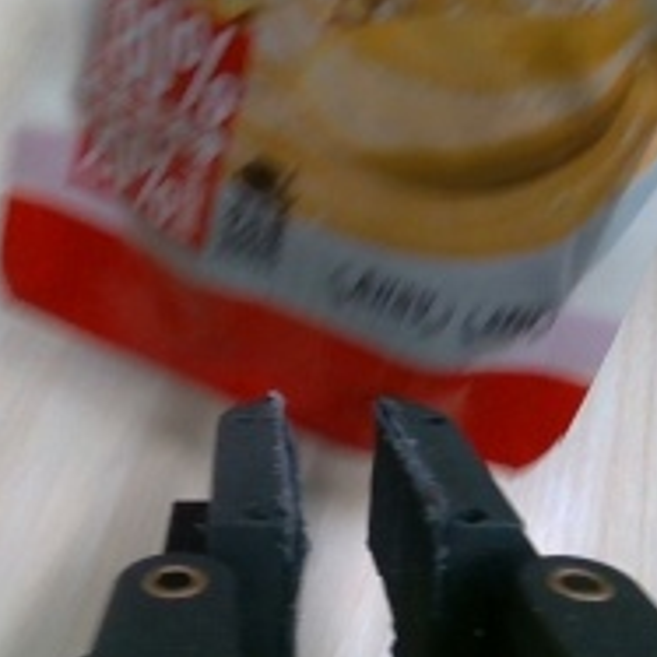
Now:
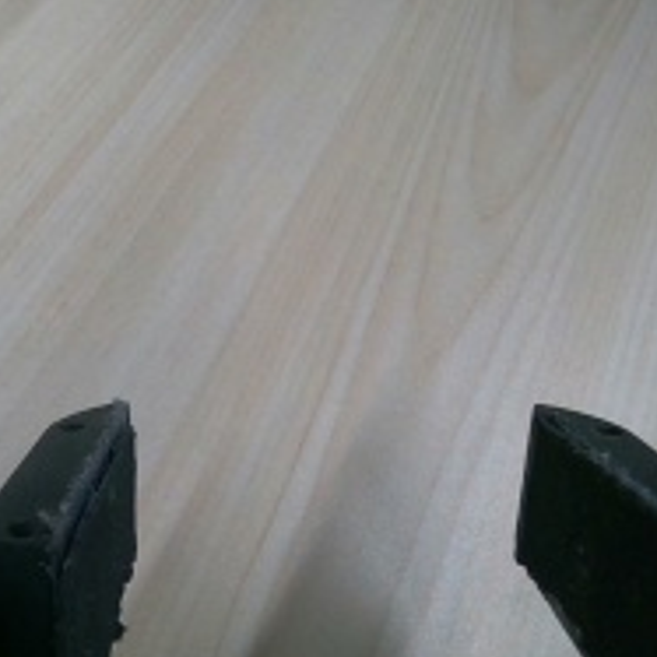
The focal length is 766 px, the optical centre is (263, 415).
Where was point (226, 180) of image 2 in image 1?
[18, 508]
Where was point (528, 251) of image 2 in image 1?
hidden
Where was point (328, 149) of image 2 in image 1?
[148, 433]
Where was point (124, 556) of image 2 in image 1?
on the gripper
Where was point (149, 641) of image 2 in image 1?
out of view
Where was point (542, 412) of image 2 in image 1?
on the gripper
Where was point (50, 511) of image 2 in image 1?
on the gripper
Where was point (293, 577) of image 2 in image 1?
out of view
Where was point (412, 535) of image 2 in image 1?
out of view
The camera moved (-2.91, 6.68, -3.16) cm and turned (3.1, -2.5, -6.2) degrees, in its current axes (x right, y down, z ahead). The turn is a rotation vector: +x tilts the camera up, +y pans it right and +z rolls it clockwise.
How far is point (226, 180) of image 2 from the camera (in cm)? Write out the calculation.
In image 1: (18, 508)
Lens distortion: small
With the camera's turn undone = (18, 508) rotated by (-3.1, 2.5, 6.2) degrees = (42, 524)
Disparity in y = 524 - 180 = 344 px
Pixels from centre = 524 - 415 = 109 px
Depth = (focal length × move down - pixels from centre × move ahead) / disparity = (766 × 6.68 - 109 × (-3.16)) / 344 = (5116.88 - (-344.44)) / 344 = 5461.32 / 344 = 15.9 cm
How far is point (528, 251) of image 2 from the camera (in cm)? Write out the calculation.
In image 1: hidden, so can't triangulate
Depth ≈ 16.5 cm
